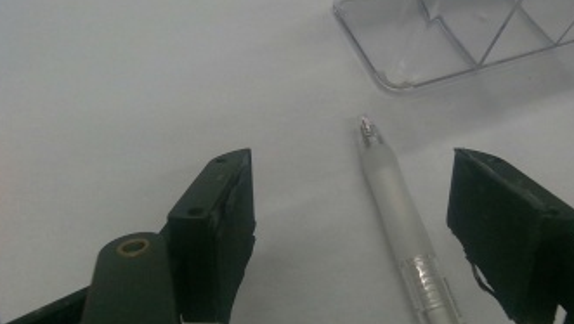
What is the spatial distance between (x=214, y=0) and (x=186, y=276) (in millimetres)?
145

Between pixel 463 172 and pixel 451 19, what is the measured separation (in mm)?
64

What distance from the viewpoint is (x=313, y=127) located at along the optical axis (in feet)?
0.461

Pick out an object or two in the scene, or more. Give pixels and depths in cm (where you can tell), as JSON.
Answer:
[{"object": "frosted white pen", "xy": [406, 241], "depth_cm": 11.2}, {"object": "clear organiser", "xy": [482, 16]}]

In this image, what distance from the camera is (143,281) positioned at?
0.058 meters

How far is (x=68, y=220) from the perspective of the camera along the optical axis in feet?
0.403

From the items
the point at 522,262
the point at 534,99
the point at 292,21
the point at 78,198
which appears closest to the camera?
the point at 522,262

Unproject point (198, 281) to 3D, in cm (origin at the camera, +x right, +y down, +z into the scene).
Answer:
(-1.6, 2.2, 6.9)

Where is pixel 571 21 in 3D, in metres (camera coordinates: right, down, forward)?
(0.118, -0.059, 0.149)

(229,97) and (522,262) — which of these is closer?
(522,262)

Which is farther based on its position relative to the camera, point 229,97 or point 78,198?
point 229,97

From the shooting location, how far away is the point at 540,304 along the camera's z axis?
65mm

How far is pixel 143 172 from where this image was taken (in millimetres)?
131

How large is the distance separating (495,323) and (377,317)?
35 millimetres

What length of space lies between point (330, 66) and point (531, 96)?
8.4 cm

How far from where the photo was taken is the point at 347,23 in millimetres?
167

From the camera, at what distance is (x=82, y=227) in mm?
122

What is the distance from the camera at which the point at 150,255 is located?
64 millimetres
